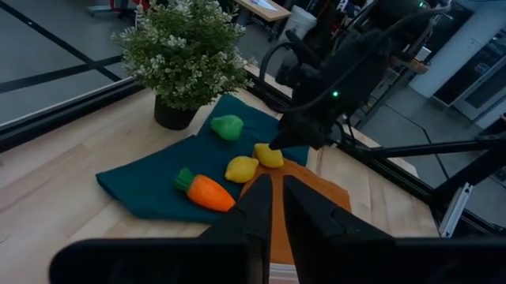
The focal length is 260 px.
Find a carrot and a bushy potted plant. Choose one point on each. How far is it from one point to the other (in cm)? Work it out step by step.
Carrot: at (204, 190), depth ≈ 34.3 cm
Bushy potted plant: at (185, 61), depth ≈ 33.6 cm
Gap across the image ≈ 17.2 cm
Depth gap = 34.3 - 33.6 = 0.7 cm
Total distance = sqrt(gap across the image^2 + depth gap^2) = sqrt(17.2^2 + 0.7^2) = 17.2 cm
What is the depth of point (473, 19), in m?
4.428
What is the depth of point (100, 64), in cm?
201.9
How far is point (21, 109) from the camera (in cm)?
139.5
